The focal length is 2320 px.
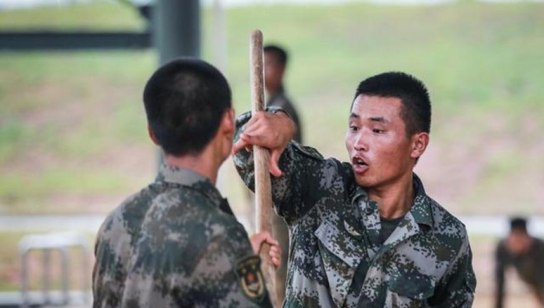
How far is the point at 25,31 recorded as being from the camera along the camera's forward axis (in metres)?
17.1

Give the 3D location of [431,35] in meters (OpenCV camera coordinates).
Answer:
(2.78, -2.06, 40.31)

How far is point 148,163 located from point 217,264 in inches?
1202

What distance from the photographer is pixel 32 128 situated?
124 feet

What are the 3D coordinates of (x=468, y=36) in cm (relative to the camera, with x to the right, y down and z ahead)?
(344, -205, 4053)

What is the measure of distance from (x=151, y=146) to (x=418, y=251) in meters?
29.7

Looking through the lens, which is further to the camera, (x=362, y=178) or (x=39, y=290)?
(x=39, y=290)

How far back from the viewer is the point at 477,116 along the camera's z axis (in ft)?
121

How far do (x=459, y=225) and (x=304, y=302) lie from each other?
1.64ft

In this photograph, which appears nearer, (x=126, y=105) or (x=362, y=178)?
(x=362, y=178)

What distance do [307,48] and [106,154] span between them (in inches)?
233

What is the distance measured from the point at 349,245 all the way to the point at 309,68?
3312 centimetres

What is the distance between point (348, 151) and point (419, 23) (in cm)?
3488

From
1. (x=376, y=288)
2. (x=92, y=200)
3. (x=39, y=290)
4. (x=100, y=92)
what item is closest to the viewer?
(x=376, y=288)

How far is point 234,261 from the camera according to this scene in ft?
16.3

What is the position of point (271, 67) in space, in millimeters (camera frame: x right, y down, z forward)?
(-6, -552, 14766)

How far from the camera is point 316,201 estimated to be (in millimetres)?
6484

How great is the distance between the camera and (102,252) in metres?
5.21

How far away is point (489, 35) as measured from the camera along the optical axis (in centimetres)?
4022

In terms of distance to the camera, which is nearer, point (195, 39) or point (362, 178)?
point (362, 178)

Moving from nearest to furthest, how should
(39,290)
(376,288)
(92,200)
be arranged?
1. (376,288)
2. (39,290)
3. (92,200)

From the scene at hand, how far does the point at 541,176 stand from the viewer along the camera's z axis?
33.7 meters

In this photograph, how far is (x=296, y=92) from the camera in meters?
37.8
